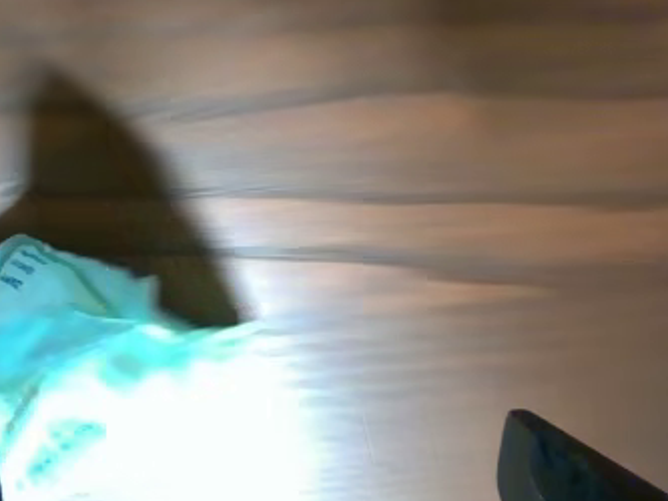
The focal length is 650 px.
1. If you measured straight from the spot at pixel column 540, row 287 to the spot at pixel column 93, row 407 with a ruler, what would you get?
~4.4 inches
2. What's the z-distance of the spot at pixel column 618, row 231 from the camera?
~6.7 inches
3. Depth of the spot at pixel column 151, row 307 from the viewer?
~5.9 inches
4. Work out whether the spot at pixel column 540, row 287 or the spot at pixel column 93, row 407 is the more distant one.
the spot at pixel column 540, row 287
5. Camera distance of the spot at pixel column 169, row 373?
~5.9 inches
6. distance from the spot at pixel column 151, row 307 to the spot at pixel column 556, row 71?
~4.1 inches
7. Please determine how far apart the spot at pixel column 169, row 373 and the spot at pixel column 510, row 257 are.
~3.4 inches
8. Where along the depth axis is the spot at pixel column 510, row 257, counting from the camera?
~6.6 inches
